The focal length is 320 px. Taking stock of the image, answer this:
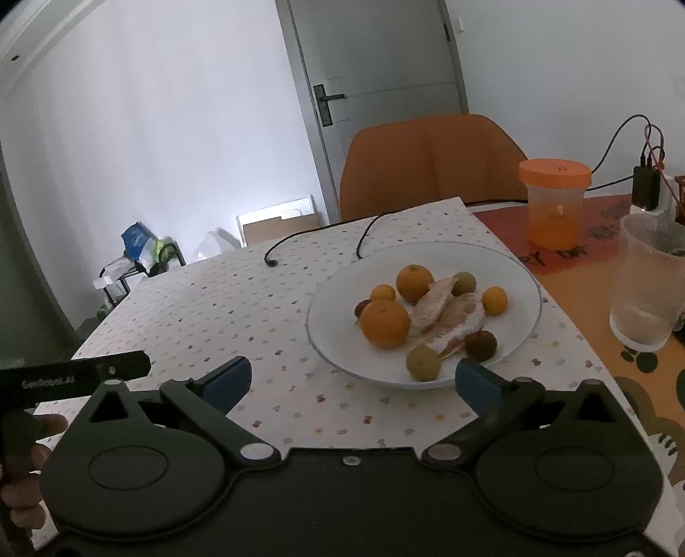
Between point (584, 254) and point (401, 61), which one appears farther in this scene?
point (401, 61)

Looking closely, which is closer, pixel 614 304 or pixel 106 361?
pixel 106 361

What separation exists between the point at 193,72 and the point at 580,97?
1867 mm

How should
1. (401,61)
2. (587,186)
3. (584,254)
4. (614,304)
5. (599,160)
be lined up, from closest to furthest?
(614,304), (587,186), (584,254), (599,160), (401,61)

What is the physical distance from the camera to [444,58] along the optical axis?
1.387 meters

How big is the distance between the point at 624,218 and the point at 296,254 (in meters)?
0.460

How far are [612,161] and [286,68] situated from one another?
157.3 centimetres

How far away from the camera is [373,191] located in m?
0.716

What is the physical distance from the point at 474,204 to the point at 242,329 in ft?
1.564

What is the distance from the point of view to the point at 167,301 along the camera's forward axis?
1.601 ft

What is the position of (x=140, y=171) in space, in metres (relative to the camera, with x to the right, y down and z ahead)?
(-1.354, -0.718, 1.625)

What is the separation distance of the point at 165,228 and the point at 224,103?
891 mm

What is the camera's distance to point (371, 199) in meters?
0.715

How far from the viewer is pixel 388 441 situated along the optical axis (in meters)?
0.205

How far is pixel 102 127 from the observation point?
144.1cm

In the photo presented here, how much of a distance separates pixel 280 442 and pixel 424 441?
108 mm

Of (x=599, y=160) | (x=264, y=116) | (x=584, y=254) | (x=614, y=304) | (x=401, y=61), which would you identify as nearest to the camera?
(x=614, y=304)

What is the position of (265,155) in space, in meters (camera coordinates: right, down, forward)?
(-0.491, -0.718, 1.653)

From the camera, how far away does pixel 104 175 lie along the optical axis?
1.599 m

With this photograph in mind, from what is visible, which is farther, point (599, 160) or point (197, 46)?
point (197, 46)

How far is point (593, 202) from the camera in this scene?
0.477 meters

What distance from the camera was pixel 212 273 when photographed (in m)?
0.542

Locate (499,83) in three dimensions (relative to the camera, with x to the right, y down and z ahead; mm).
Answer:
(644, -878, 1097)
